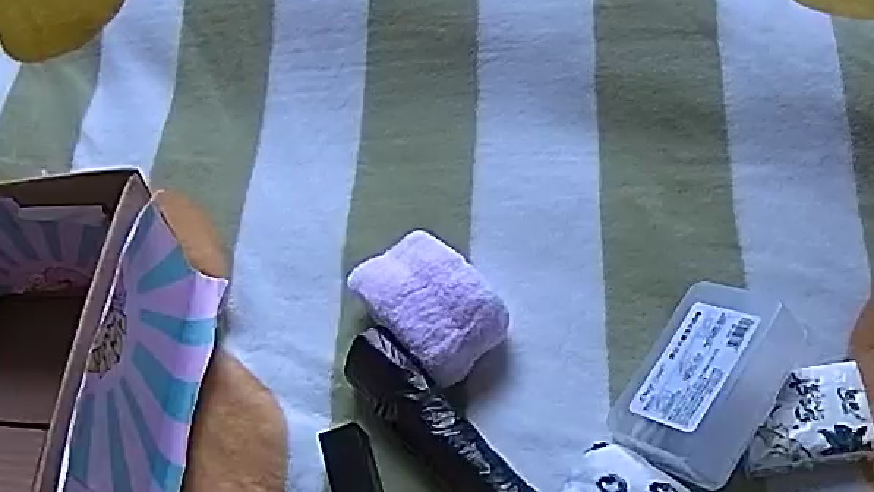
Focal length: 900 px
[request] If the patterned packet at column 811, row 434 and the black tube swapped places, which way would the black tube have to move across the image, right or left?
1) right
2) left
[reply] 1
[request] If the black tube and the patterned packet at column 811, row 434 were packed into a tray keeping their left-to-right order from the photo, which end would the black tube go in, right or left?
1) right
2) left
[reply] 2
